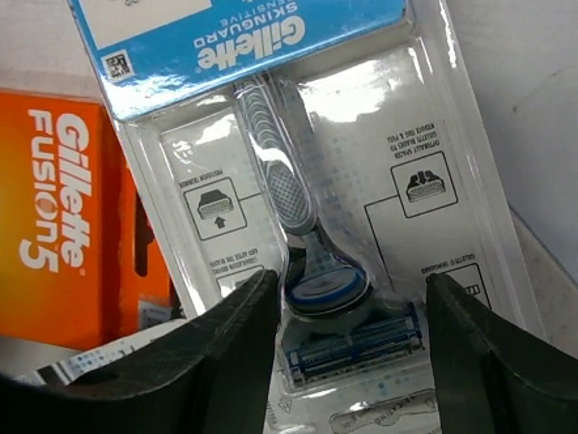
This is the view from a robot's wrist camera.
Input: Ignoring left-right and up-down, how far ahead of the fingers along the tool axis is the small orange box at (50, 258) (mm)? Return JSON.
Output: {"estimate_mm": 33}
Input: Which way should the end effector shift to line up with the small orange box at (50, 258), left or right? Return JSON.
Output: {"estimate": "left"}
